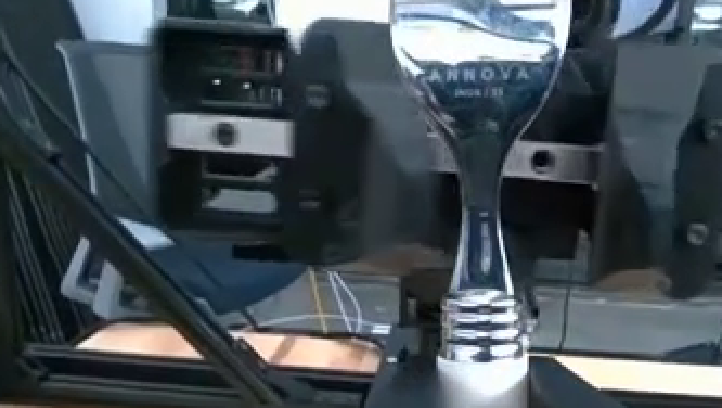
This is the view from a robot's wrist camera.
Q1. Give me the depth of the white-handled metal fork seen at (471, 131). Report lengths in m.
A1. Maybe 0.103 m.

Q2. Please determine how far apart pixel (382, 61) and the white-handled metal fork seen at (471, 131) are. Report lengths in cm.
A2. My estimate is 6.1 cm.

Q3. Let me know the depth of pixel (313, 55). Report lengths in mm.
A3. About 166 mm from the camera.

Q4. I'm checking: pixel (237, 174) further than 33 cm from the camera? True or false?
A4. false

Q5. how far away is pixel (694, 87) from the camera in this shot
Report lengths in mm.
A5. 162 mm.

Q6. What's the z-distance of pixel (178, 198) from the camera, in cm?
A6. Estimated at 19.2 cm.

